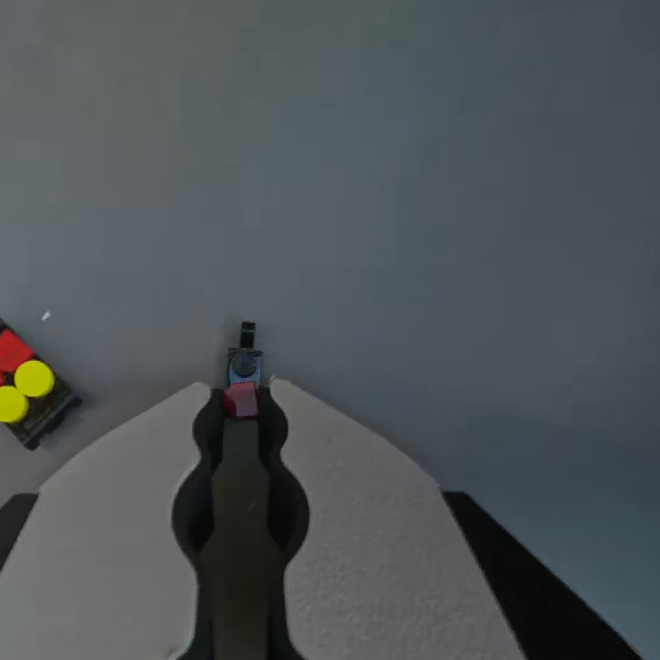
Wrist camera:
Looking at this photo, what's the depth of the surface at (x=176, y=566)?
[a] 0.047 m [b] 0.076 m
b
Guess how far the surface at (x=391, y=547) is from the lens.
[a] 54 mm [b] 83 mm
b
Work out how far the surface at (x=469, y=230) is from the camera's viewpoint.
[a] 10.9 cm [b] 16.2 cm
b
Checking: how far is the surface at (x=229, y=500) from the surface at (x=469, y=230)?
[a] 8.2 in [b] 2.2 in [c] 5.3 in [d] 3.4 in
d
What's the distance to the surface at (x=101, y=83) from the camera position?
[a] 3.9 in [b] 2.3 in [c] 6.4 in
c
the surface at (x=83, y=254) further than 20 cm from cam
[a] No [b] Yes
a
